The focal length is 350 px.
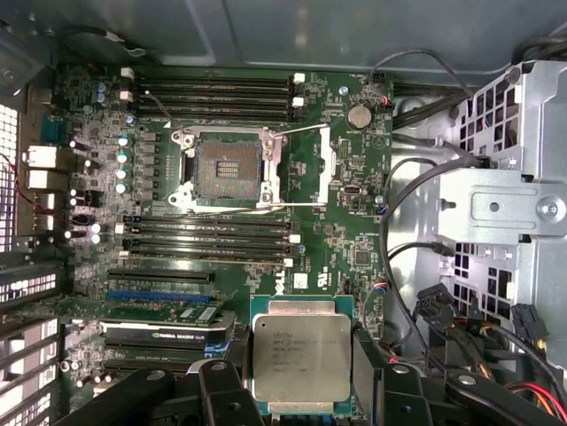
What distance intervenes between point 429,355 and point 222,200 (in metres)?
0.21

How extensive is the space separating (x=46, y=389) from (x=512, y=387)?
0.35 meters

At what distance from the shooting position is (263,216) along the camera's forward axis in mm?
309

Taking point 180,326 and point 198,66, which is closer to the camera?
point 180,326

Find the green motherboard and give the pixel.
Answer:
(327, 257)

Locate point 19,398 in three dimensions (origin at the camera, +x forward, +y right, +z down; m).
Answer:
(0.267, -0.201, 0.137)

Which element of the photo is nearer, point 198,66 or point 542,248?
point 542,248

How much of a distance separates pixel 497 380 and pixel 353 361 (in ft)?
0.47

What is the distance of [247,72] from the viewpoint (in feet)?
1.02

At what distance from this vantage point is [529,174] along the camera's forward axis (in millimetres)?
229

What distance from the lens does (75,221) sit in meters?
0.30

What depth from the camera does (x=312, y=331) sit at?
151 mm

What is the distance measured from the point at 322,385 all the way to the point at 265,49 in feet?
0.81

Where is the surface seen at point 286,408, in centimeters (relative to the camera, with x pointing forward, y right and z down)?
(15.4, 0.2, 8.3)

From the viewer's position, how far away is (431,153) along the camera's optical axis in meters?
0.32

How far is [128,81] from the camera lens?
298 mm

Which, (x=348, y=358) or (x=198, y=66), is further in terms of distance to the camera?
(x=198, y=66)

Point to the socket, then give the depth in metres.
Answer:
(229, 164), 0.309 metres

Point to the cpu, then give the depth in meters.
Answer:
[300,357], 0.150 meters

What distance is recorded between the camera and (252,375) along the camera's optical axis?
14.9cm
